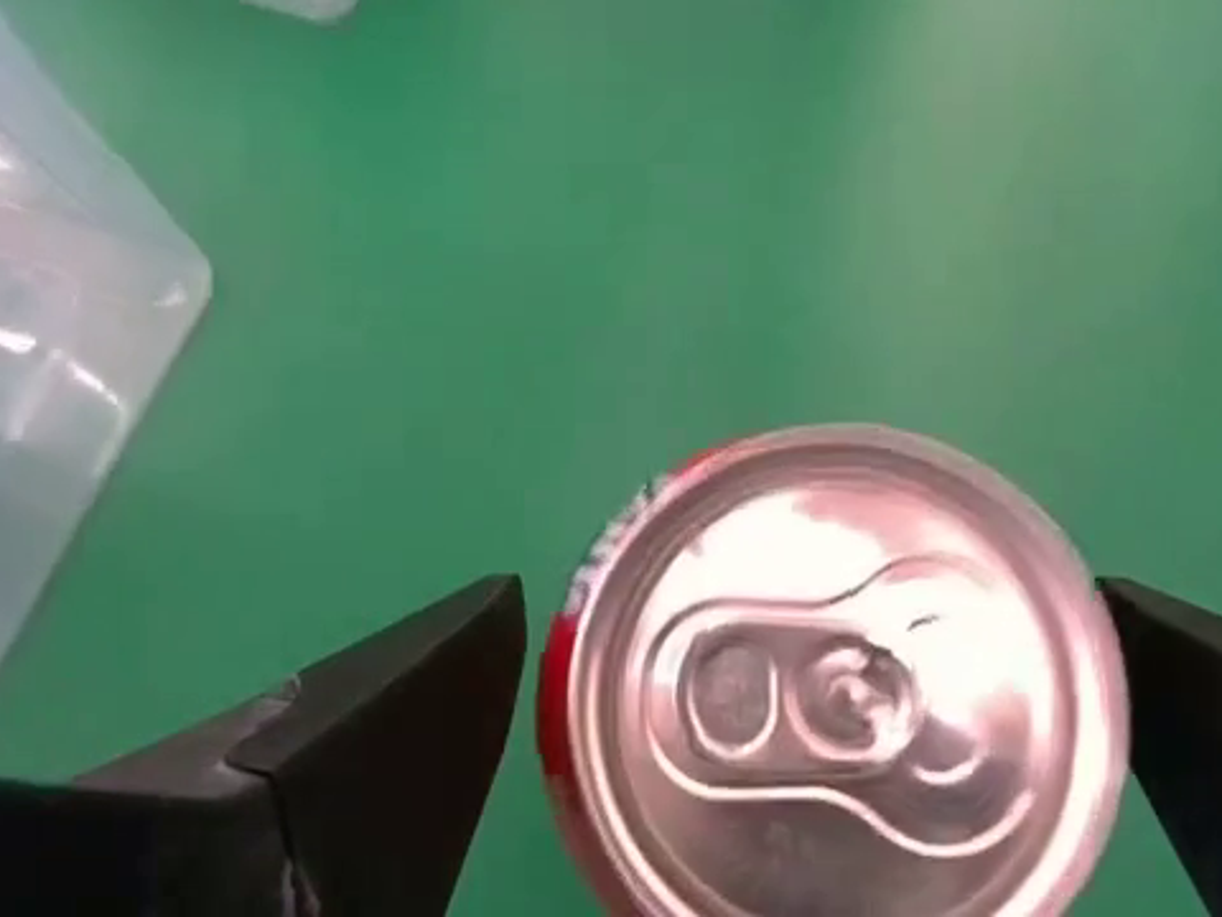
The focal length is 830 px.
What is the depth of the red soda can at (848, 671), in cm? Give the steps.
Actual span ~ 5.9 cm
Opposite edges: (540, 671), (1121, 671)
Span in the image = 1121 - 540 = 581 px
Depth = focal length * actual span / span in the image = 830 * 5.9 / 581 = 8.4 cm
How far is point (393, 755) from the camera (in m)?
0.07
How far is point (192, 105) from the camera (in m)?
0.23
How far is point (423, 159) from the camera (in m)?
0.23
